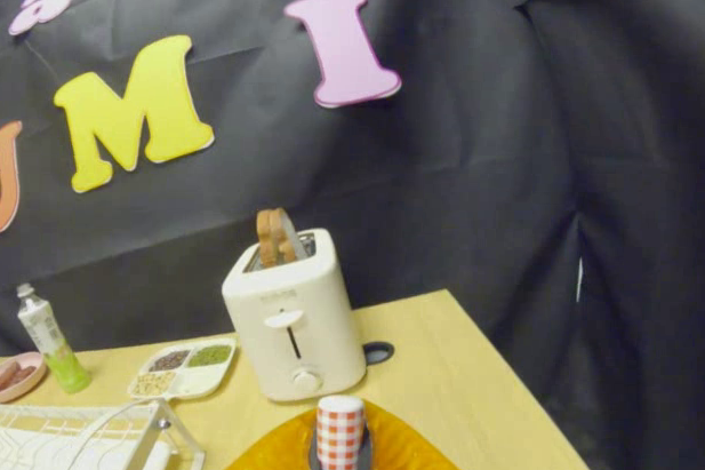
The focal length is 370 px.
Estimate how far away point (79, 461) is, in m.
0.28
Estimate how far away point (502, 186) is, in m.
0.68
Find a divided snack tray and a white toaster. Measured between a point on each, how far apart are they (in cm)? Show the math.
Divided snack tray: pixel (171, 377), depth ~ 46.5 cm
White toaster: pixel (288, 305), depth ~ 34.5 cm
Gap in the image plane ~ 23.8 cm
Depth gap = 46.5 - 34.5 = 12.0 cm
Straight-line distance = sqrt(gap in the image plane**2 + depth gap**2) = sqrt(23.8**2 + 12.0**2) = 26.7 cm
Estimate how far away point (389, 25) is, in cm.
56.9
